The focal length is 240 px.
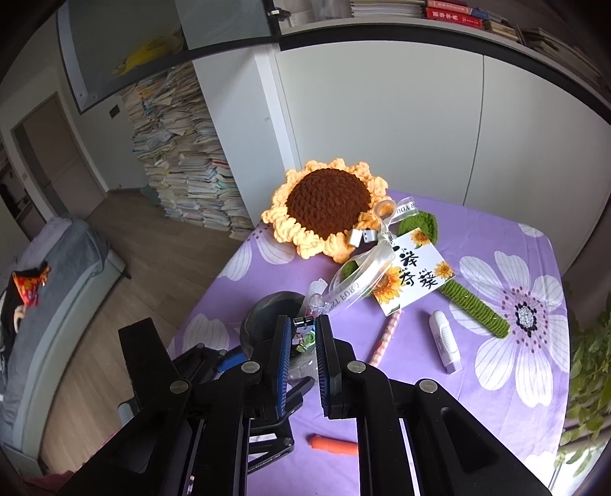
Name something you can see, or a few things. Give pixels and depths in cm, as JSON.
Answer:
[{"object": "crocheted sunflower", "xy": [325, 205], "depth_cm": 32.5}, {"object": "green stem", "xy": [474, 305], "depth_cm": 23.2}, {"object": "pink patterned pen", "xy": [386, 336], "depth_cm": 25.1}, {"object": "correction tape", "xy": [445, 345], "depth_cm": 21.2}, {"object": "card", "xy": [412, 278], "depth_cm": 27.0}]

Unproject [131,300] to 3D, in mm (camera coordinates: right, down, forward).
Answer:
(-964, 224, 1051)

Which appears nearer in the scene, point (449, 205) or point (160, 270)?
point (449, 205)

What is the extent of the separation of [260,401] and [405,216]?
31.7cm

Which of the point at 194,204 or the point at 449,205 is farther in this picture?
the point at 194,204

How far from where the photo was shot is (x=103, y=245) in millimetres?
973

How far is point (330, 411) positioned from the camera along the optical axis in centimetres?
6.7

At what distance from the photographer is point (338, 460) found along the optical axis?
0.174m

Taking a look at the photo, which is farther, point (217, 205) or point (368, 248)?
point (217, 205)

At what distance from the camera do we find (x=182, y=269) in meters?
1.136

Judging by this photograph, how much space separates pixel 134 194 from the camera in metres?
2.084

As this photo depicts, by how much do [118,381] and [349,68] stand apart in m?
1.456

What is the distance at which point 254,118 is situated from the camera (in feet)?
1.869

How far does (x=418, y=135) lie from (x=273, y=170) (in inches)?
17.38

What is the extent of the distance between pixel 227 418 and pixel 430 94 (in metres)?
0.623

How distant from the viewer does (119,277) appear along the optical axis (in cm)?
119.8

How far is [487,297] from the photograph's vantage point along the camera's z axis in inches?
9.90

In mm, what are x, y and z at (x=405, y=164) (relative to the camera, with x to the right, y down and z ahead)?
(278, -263, 562)
